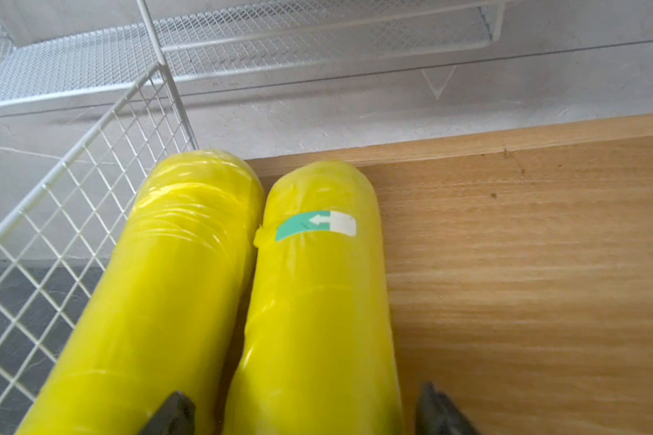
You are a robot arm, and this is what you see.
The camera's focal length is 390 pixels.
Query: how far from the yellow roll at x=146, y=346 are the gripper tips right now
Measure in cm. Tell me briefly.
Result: That's about 4.9 cm.
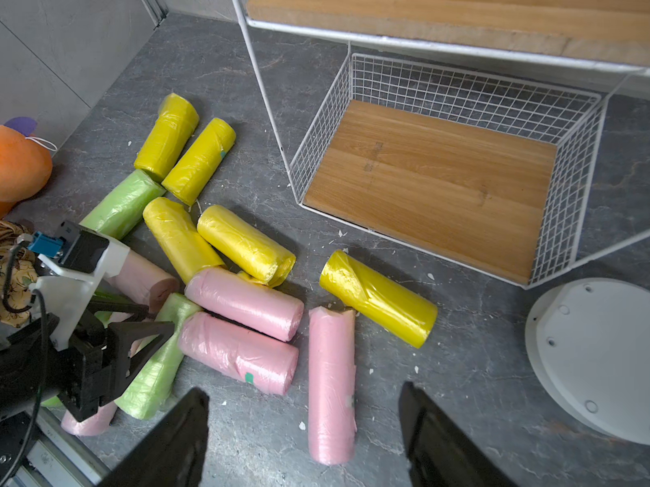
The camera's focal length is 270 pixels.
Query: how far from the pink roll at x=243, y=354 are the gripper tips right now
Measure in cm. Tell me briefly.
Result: That's about 22.6 cm.
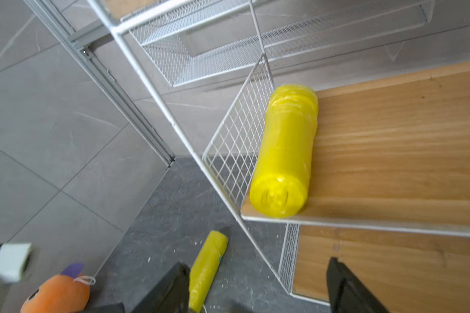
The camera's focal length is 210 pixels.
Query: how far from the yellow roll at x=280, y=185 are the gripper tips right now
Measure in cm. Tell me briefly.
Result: That's about 6.6 cm.
